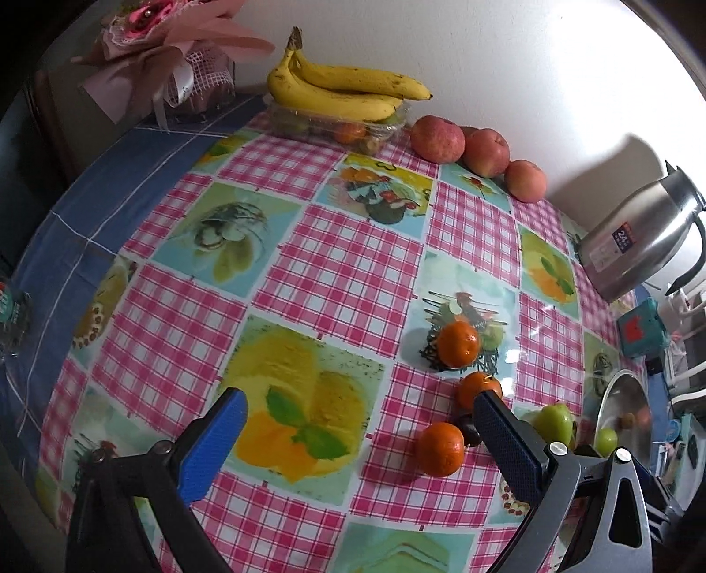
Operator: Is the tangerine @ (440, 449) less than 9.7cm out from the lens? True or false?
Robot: false
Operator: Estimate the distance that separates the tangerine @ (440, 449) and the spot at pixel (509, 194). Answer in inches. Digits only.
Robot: 15.2
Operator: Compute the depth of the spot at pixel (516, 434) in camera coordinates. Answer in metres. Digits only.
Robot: 0.073
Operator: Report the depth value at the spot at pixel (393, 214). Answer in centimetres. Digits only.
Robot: 26.7
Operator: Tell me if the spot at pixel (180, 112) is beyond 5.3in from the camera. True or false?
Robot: true
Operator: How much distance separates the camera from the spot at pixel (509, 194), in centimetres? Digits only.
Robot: 35.0
